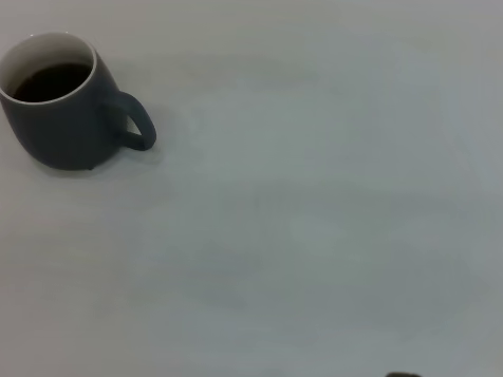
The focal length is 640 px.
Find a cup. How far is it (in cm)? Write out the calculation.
Position in the image: (61, 119)
Opposite edges: (23, 146), (110, 73)
Size in pixels = √((110 − 23)² + (146 − 73)²) = 114 px
Actual size ≈ 10.0 cm
Depth = focal length × actual size ÷ size in pixels = 640 × 10.0 ÷ 114 = 56.1 cm
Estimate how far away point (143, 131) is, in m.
0.557
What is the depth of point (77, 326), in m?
0.499
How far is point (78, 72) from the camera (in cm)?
54.4
